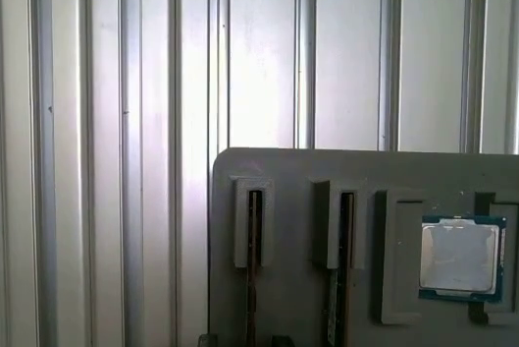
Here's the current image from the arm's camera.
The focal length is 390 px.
Q: Were this image turned on its side clockwise, would the grey holder block at pixel x=244, y=184 be shown above or below the processor chip at pixel x=460, y=248?
a. above
b. below
A: a
Q: Would denying that the grey holder block at pixel x=244, y=184 is to the right of the processor chip at pixel x=460, y=248 be a mistake?
a. yes
b. no
A: b
Q: If you swept your eyes down from the top edge of the picture, which of the processor chip at pixel x=460, y=248 or the grey holder block at pixel x=244, y=184 would you come to first?
a. the grey holder block
b. the processor chip
A: a
Q: Cropping away the lower part of the picture bit by bit, which of the processor chip at pixel x=460, y=248 or the grey holder block at pixel x=244, y=184 is the last to remain?
a. the processor chip
b. the grey holder block
A: b
